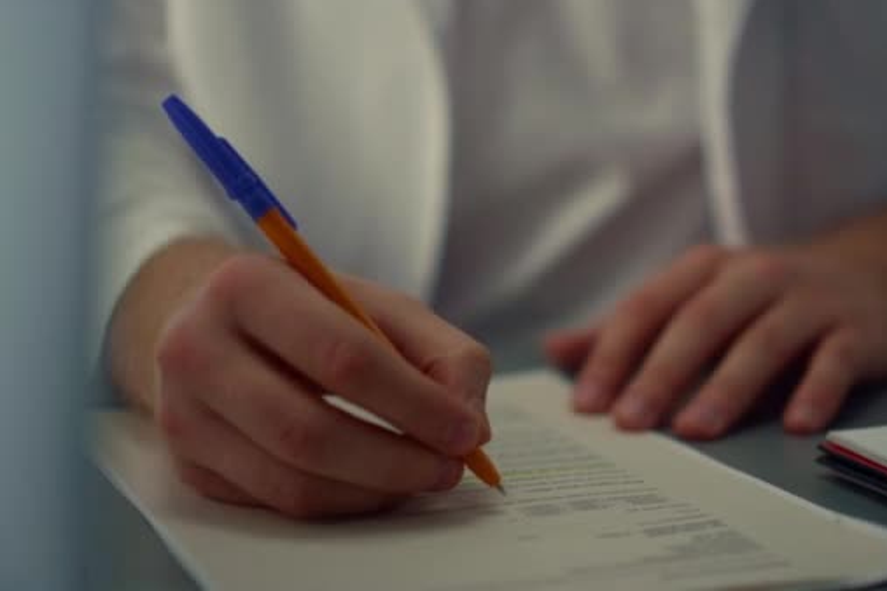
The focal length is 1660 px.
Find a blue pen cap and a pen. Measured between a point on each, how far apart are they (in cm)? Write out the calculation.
Blue pen cap: at (224, 161), depth ≈ 45.6 cm
Pen: at (282, 231), depth ≈ 45.7 cm
Offset across the image ≈ 2.5 cm
Depth offset = 45.7 - 45.6 = 0.1 cm
Straight-line distance = √(offset across the image² + depth offset²) = √(2.5² + 0.1²) = 2.5 cm
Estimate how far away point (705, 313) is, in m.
0.62
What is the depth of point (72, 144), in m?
0.36
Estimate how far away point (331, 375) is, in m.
0.44
